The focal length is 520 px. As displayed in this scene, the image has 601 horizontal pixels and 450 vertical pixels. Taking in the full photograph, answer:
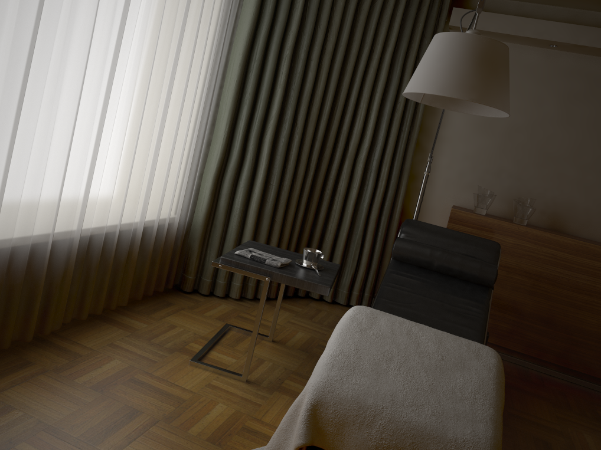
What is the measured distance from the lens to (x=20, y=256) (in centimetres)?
207

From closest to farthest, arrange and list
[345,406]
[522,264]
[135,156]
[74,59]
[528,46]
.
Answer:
1. [345,406]
2. [74,59]
3. [135,156]
4. [522,264]
5. [528,46]

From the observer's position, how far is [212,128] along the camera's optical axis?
3.22 metres

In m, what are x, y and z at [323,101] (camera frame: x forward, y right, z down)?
(3.46, 0.15, -0.83)

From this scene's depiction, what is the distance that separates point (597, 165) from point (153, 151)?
3019 millimetres

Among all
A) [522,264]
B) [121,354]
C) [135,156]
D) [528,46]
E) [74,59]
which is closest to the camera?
[74,59]

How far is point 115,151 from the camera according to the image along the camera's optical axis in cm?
242

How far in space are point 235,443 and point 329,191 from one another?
204cm

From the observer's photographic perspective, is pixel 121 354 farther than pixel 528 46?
No

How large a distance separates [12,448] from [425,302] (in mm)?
1931

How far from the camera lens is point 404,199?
3.88 m

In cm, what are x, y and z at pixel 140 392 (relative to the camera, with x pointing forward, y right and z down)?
(214, -64, 66)

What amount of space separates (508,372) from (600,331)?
642 millimetres

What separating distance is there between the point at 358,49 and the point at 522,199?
1506mm

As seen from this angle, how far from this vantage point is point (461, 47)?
1.99 m

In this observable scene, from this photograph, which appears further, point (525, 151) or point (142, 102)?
point (525, 151)

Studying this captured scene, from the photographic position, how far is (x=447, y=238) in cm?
304

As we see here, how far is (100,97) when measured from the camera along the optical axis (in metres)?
2.20

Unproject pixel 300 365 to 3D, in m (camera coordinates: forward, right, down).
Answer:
(2.72, 0.00, 0.71)

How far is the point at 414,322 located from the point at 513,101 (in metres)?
2.38

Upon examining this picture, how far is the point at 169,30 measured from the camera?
8.26 feet

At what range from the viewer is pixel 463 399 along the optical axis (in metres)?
1.75

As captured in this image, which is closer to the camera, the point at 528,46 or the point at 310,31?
the point at 310,31
